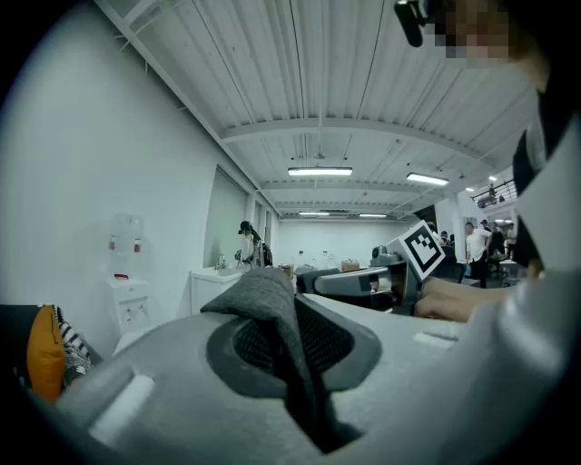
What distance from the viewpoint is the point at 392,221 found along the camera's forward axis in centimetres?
475.5

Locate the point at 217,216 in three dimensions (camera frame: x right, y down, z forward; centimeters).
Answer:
(-132.9, -24.7, 231.8)

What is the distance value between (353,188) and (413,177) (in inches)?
57.34

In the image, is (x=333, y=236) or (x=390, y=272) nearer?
(x=390, y=272)

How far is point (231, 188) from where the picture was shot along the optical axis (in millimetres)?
2777

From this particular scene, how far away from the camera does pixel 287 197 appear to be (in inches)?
173.48

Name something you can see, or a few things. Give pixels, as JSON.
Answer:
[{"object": "strap", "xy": [268, 304]}]

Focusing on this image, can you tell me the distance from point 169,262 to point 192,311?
0.760 m

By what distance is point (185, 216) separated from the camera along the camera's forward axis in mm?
1445

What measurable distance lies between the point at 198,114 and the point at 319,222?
4.675m

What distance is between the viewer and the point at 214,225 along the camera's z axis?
7.331 ft

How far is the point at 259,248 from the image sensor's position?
1948mm

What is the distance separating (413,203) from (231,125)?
19.185ft

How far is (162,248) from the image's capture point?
112.1cm

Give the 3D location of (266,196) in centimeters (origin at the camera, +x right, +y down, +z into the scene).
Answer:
(-72.8, -101.9, 405.2)

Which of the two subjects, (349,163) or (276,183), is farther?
(276,183)

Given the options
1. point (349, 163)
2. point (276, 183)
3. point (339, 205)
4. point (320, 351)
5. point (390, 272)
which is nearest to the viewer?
point (320, 351)

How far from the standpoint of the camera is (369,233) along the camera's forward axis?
4.858 meters
